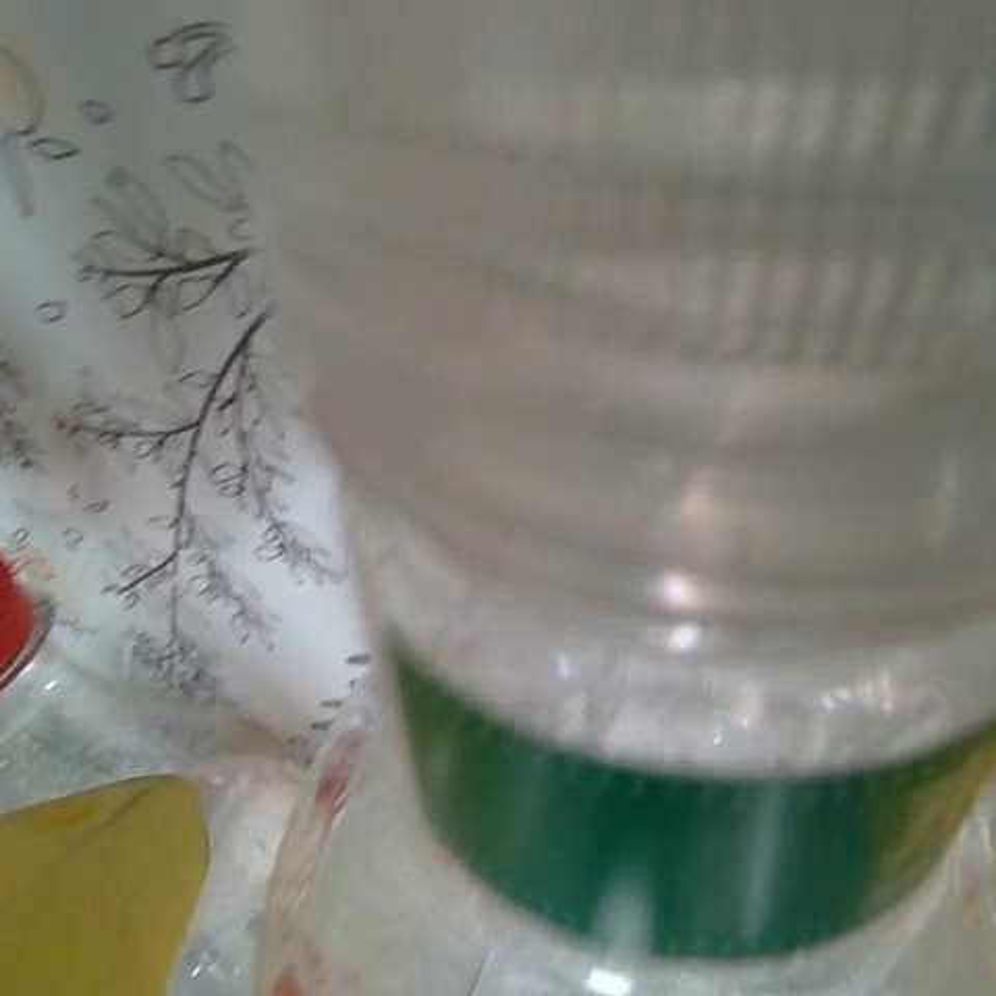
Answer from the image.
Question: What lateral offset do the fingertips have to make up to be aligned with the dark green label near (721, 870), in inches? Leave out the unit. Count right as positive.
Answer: 0.6

